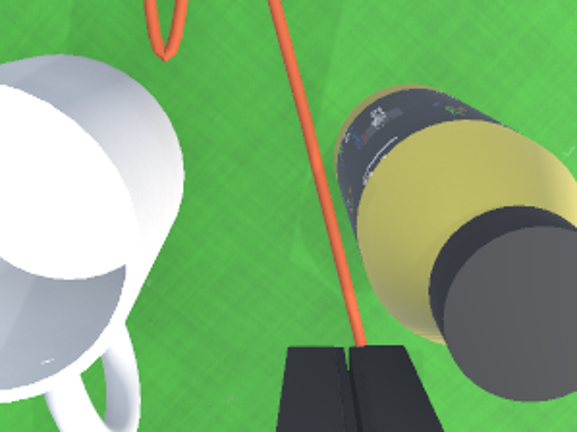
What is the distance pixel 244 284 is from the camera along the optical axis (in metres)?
0.267

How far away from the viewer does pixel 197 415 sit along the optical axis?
28.0 centimetres

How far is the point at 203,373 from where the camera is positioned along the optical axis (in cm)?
27.5

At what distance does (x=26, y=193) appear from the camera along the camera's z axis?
10.00 inches

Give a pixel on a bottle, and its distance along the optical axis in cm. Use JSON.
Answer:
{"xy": [479, 243], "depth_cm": 12.6}

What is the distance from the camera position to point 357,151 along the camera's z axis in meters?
0.204

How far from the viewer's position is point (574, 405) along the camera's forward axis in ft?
0.918

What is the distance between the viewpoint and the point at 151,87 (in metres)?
0.250

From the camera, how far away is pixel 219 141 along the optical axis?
25.4cm
